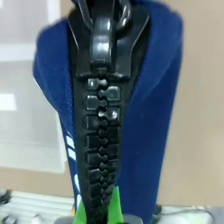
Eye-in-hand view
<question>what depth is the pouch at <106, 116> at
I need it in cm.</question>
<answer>8.9</answer>
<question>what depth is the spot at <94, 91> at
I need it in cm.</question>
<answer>8.6</answer>
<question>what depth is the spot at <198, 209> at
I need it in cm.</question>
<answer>68.7</answer>
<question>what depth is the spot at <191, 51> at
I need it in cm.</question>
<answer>39.6</answer>
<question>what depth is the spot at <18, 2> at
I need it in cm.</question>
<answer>38.7</answer>
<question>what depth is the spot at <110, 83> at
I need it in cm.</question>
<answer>8.6</answer>
